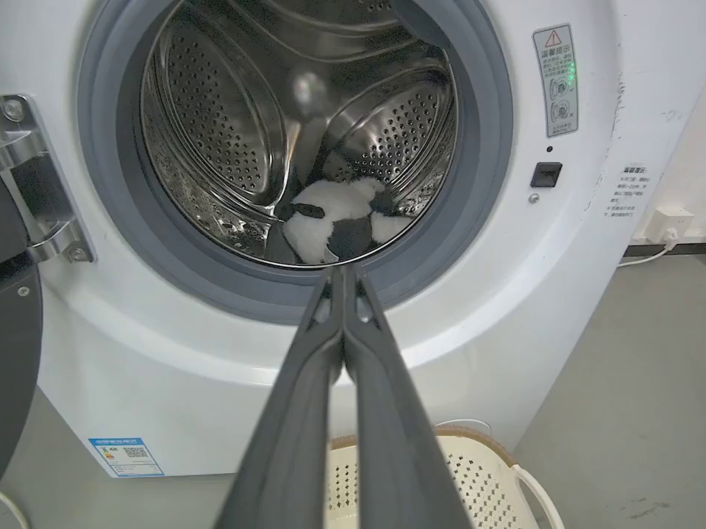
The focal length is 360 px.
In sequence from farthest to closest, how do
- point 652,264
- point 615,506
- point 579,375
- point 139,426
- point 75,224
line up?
point 652,264
point 579,375
point 615,506
point 139,426
point 75,224

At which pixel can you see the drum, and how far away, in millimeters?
(301, 142), 659 millimeters

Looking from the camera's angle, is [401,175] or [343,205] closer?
[343,205]

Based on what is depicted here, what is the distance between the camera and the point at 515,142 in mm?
293

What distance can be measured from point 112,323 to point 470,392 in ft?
1.343

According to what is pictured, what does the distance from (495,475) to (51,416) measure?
70.9 cm

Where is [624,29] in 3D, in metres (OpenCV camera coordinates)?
(0.181, -0.158, 0.229)

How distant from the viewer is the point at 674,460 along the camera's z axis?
0.588m

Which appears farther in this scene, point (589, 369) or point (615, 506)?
point (589, 369)

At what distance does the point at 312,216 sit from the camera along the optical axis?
0.560 m

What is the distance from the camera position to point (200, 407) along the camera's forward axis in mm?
427

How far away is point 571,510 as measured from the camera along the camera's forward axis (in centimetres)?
52.6

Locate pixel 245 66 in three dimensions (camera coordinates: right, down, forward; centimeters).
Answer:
(-17.9, -32.6, 57.5)

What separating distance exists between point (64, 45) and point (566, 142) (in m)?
0.377

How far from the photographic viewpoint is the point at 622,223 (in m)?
0.321

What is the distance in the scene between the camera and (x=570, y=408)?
2.175ft

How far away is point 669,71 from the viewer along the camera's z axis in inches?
9.73

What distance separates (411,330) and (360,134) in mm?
419
